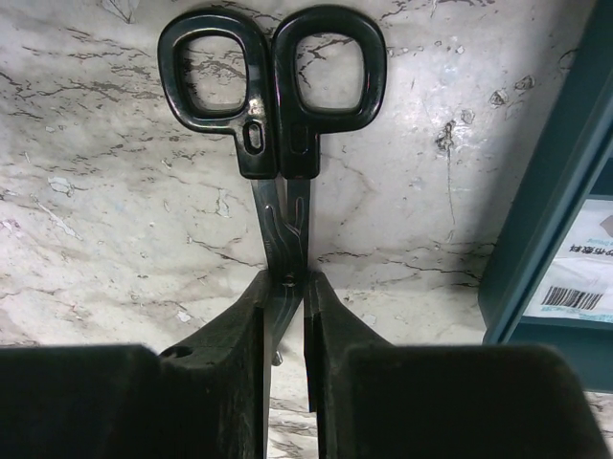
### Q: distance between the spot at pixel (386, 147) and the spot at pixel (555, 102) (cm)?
4.7 cm.

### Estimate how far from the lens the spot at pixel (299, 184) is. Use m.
0.123 m.

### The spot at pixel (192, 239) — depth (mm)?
143 mm.

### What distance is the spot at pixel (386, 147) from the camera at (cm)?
11.6 cm.

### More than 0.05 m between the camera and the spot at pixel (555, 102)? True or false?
True.

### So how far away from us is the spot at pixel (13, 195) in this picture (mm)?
137 mm.

